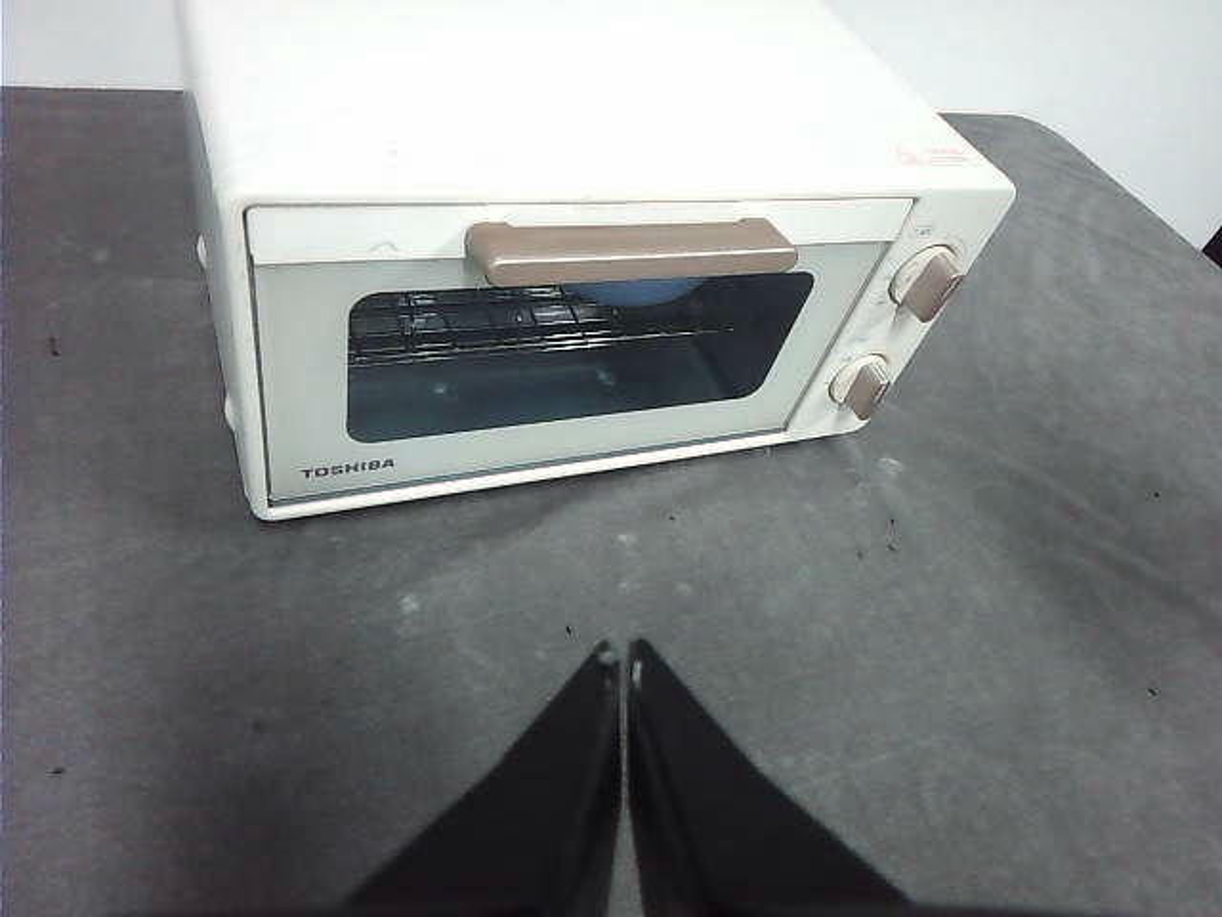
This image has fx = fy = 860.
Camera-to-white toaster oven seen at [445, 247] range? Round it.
0.32 metres
